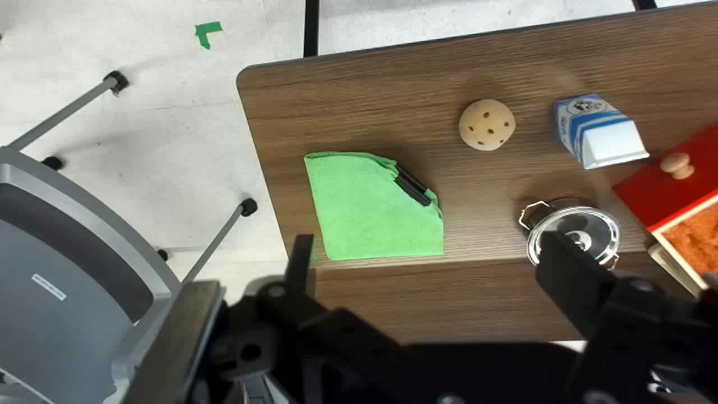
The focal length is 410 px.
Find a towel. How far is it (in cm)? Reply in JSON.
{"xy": [370, 215], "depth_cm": 50.3}
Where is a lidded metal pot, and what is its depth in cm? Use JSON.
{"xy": [583, 233], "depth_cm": 47.0}
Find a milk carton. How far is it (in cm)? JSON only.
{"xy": [597, 130], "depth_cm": 34.3}
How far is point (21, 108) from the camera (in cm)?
125.0
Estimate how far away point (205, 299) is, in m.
0.106
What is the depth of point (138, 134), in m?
1.266
